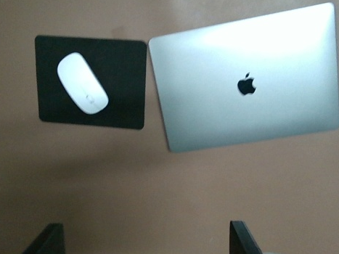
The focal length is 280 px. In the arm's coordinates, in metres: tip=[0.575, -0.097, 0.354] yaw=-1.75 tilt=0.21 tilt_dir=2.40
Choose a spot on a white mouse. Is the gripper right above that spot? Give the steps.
White mouse: pixel (83, 82)
Where the gripper would land: (182, 106)
Offset right in the picture: about -0.175 m
Offset up in the picture: about 0.044 m
Picture right, in the arm's axes = (cos(yaw), sin(yaw)) = (cos(-1.75), sin(-1.75)) = (-0.178, -0.984)
Picture up, in the arm's axes = (-sin(yaw), cos(yaw)) = (0.984, -0.178)
Move = offset right * picture right + offset up * picture up = -0.175 * (-0.178, -0.984) + 0.044 * (0.984, -0.178) = (0.074, 0.164) m
Goal = tip + move = (0.575, -0.097) + (0.074, 0.164) = (0.649, 0.067) m
Distance to move = sqrt(0.074^2 + 0.164^2) = 0.180 m
Lined up (within 0.02 m)? 0.180 >= 0.02, so no
